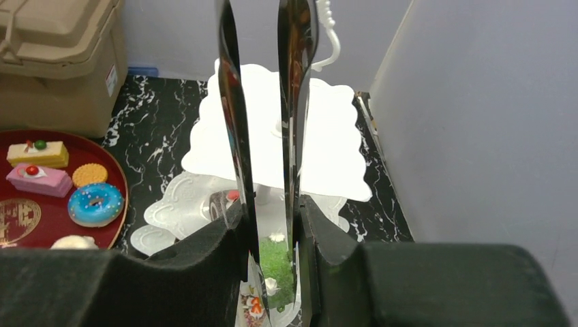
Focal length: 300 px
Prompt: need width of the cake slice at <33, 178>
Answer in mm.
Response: about 41 millimeters

